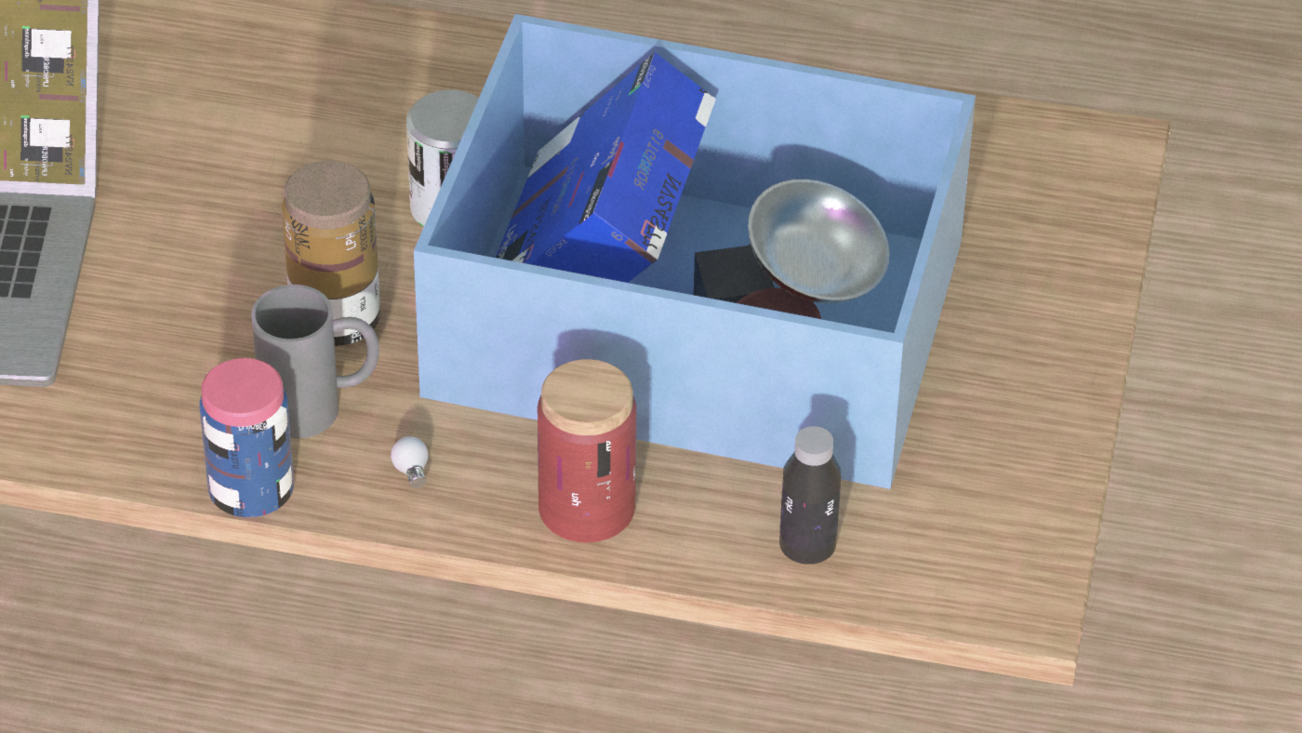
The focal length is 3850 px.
Give the depth of the box at pixel column 612, row 178 relative to the camera. (Unit: feet)
Answer: 10.3 ft
How far away does the jar at pixel column 334, row 240 sit from the point where this was shot in feet?
Answer: 10.3 ft
Can you tell how far the spot at pixel column 744, row 642 is from the camera in feet?
Answer: 13.1 ft
what depth is the mug at pixel column 307, row 353 at
(Unit: feet)
Answer: 10.2 ft
Tell me the distance between the camera and the bulb at pixel column 410, row 459. (Unit: feet)
Answer: 10.2 ft
Work out how far the spot at pixel column 718, row 609 is from the camera's viewpoint. (Unit: feet)
Answer: 10.0 ft
does the spot at pixel column 348, row 276 sit closer to the lens than the spot at pixel column 1107, row 681 does
(Y/N)
Answer: Y
